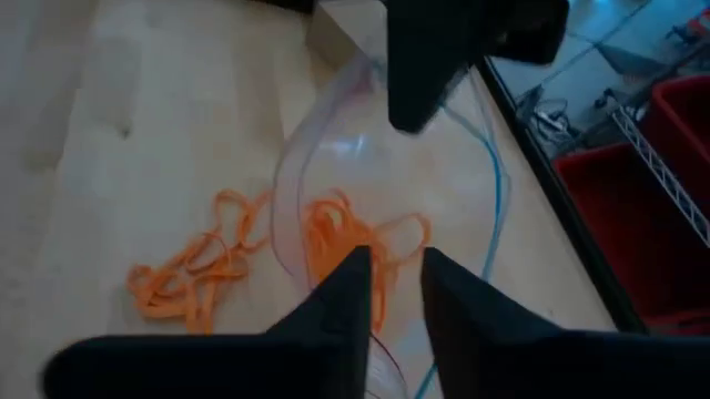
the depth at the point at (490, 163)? 46.9 cm
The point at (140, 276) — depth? 24.1 cm
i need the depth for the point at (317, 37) 43.9 cm
